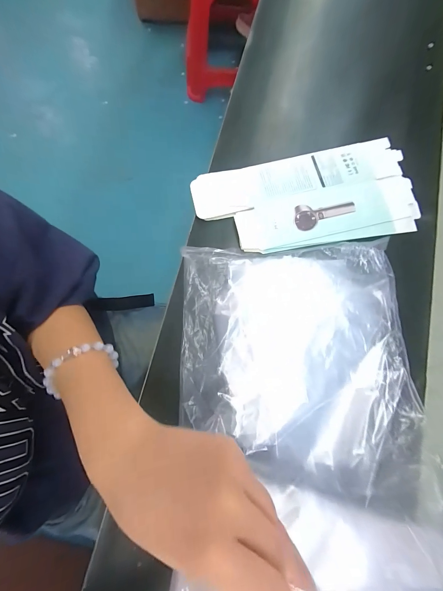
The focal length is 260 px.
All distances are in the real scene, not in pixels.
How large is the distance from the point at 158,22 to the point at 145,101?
0.31m

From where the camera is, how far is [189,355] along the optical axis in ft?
0.97

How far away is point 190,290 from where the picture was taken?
31.9 centimetres

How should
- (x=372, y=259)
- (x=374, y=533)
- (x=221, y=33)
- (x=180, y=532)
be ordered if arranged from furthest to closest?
(x=221, y=33), (x=372, y=259), (x=374, y=533), (x=180, y=532)

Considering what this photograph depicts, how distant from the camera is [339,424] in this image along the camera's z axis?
268mm

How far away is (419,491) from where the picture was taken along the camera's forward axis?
226 mm

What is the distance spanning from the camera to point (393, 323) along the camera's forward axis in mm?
297

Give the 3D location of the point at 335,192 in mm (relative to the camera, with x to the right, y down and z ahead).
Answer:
(145, -131, 327)

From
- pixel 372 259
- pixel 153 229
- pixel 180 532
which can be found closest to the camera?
pixel 180 532

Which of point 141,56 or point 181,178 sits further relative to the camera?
point 181,178

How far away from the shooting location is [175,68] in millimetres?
1197

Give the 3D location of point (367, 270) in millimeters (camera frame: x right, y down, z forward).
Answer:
(174, -30, 305)

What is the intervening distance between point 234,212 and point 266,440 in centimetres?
26.5

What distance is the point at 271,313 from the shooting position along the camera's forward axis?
289mm

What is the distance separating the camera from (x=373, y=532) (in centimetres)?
22.2

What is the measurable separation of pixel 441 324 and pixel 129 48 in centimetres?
157.2

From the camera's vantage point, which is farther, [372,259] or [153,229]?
[153,229]

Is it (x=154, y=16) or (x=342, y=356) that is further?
(x=154, y=16)

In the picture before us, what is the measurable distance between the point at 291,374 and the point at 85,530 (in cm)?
42.2

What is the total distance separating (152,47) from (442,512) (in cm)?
169.8

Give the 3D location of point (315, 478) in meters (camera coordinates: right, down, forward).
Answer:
(0.093, 0.181, 0.254)

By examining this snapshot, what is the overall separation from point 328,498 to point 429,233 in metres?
0.32

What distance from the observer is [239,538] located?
126mm
